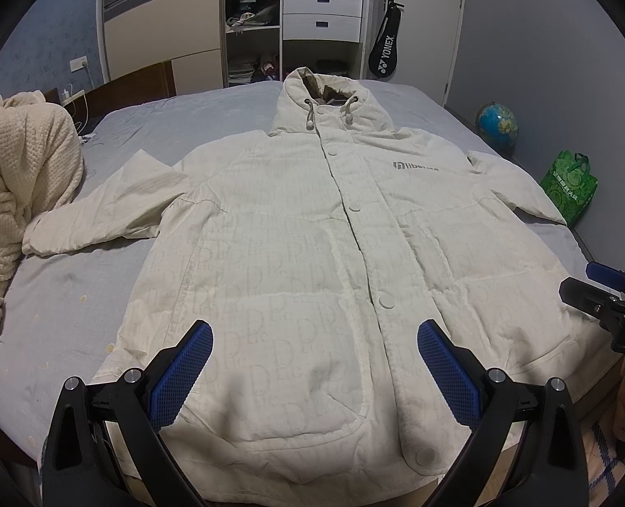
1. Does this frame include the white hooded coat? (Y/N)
Y
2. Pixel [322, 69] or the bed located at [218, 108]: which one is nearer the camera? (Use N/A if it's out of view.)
the bed located at [218, 108]
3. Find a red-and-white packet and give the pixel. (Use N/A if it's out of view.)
N/A
